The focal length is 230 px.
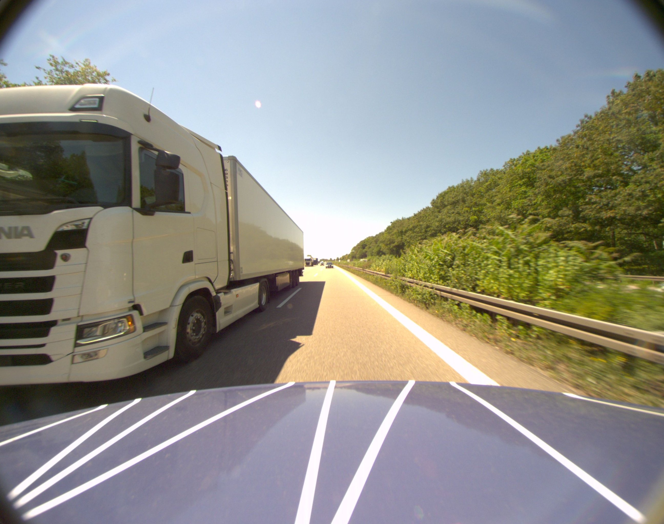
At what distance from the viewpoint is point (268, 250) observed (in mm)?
8188

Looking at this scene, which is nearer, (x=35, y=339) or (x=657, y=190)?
(x=35, y=339)

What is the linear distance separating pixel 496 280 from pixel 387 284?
7021 millimetres

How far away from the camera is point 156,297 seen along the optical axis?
3.04 metres

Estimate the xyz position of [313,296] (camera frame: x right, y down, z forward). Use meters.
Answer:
(-0.92, 1.53, 11.10)

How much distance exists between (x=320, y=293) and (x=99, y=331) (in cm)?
991

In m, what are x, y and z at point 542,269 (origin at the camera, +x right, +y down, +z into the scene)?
(4.25, 0.09, 4.73)

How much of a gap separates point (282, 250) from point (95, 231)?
7934 millimetres

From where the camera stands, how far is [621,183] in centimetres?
2291

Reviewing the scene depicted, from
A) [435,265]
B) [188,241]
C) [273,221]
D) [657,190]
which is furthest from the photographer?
[657,190]

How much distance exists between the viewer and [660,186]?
53.2 feet

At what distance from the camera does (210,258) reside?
14.3 ft

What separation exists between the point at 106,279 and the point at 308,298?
26.9 ft

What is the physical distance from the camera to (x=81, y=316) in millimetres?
2607

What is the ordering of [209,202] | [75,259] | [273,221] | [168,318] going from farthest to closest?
[273,221]
[209,202]
[168,318]
[75,259]

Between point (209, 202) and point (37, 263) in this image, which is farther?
point (209, 202)

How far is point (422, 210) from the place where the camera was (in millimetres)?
77915

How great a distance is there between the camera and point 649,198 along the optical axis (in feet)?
56.8

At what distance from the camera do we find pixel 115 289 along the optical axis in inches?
103

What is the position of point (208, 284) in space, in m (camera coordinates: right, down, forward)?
(-2.29, 0.36, 4.27)

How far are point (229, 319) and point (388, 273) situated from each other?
9458 mm

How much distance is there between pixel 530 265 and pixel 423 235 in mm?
71127

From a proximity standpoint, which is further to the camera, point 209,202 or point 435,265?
point 435,265
